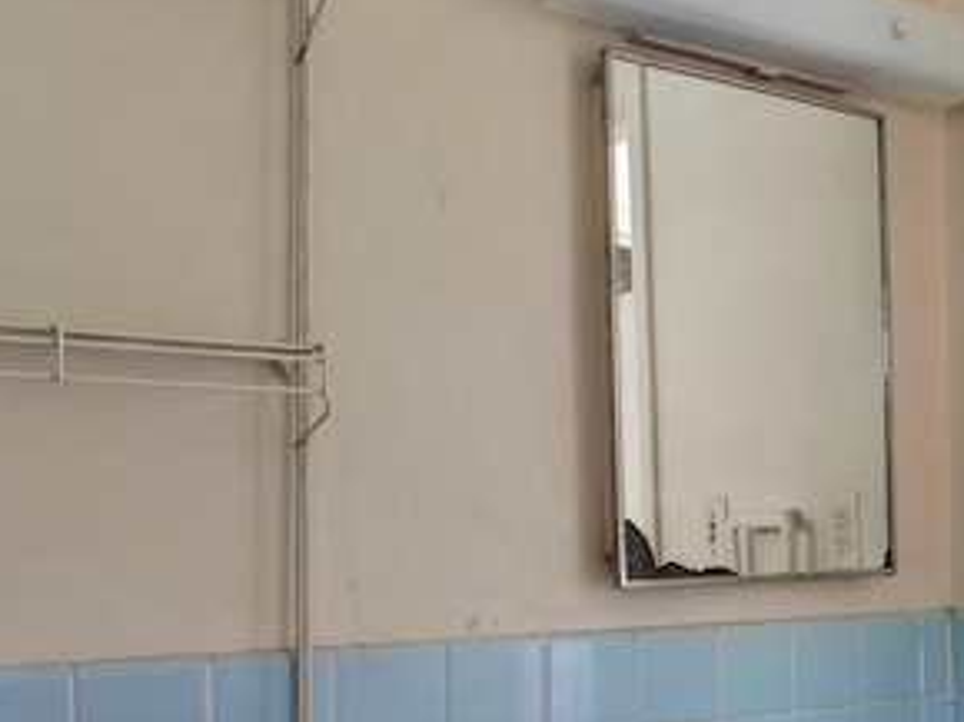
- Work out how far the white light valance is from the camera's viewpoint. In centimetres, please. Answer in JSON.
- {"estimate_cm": 136}
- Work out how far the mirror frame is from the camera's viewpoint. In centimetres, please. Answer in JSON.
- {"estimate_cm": 137}
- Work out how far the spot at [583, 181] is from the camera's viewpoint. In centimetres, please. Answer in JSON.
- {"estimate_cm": 136}
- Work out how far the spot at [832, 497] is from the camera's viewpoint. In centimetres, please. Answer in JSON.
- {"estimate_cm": 153}
